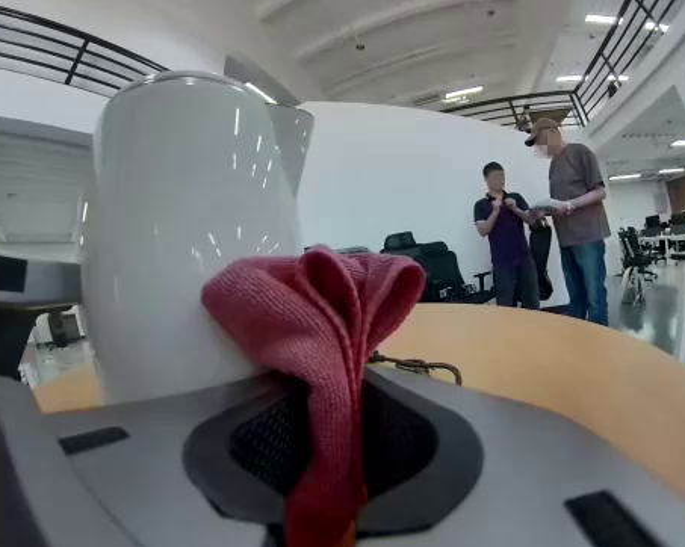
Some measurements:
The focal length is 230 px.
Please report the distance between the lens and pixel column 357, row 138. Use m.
2.857 meters

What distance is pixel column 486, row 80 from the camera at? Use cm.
477.1 centimeters

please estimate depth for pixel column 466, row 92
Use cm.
509.7 centimeters

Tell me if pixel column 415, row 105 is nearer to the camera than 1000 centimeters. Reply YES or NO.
YES

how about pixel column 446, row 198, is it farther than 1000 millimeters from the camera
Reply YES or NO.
YES

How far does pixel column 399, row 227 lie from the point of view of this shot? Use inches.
108.4 inches

